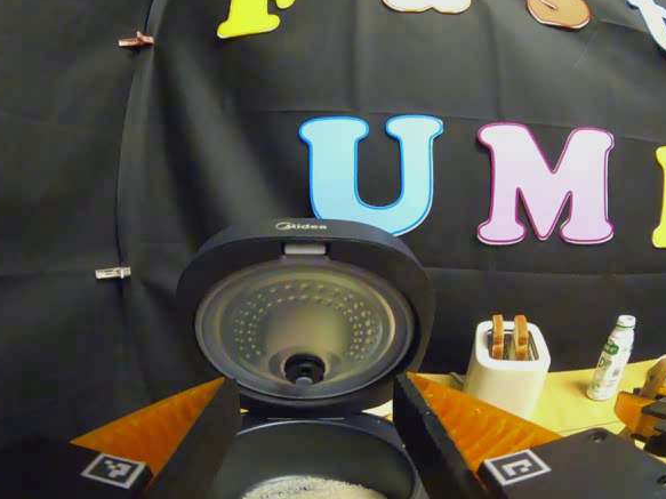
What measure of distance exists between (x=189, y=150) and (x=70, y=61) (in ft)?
1.412

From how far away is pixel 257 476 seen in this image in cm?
35.3

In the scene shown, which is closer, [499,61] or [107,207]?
[499,61]

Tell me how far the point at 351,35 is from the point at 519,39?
0.448 meters

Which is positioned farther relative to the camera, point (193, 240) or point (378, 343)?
point (193, 240)

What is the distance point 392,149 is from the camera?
82.1cm

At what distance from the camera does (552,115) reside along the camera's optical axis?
2.346 feet

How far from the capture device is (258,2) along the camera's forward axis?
785 mm

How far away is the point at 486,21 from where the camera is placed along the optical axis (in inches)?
28.07

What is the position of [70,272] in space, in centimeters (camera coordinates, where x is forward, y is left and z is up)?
(71.1, 62.5, -8.2)

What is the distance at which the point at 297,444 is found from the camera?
0.365 meters

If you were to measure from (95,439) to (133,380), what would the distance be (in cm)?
102.5

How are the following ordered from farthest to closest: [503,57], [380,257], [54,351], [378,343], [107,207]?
[107,207] > [503,57] > [54,351] > [378,343] > [380,257]

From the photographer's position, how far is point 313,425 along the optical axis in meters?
0.366

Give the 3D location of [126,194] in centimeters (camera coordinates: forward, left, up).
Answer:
(84.8, 54.9, 15.4)

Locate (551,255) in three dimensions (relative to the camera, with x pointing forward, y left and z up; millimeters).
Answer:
(763, -521, -29)

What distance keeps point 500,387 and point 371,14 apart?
39.30 inches

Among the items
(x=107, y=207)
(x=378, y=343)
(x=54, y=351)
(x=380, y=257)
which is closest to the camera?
(x=380, y=257)

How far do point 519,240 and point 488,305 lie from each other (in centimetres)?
18.9

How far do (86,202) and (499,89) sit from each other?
1067 mm

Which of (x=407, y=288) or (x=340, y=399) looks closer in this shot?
(x=407, y=288)

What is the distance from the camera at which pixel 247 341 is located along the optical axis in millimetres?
349

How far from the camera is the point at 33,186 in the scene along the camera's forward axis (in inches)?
23.27
